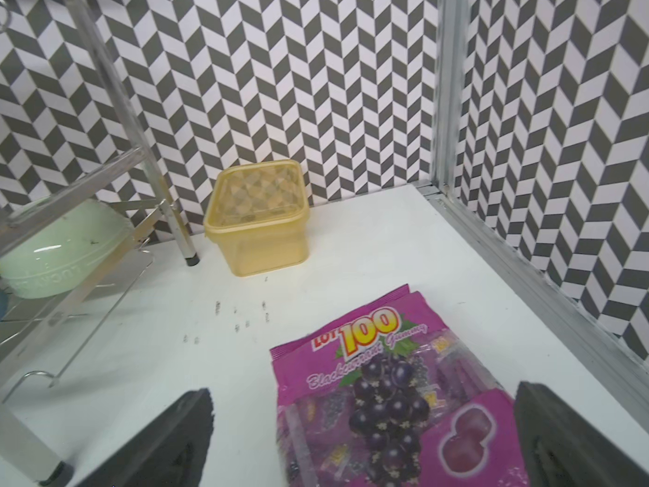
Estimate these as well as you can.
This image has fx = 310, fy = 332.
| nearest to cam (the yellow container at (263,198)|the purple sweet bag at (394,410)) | the purple sweet bag |
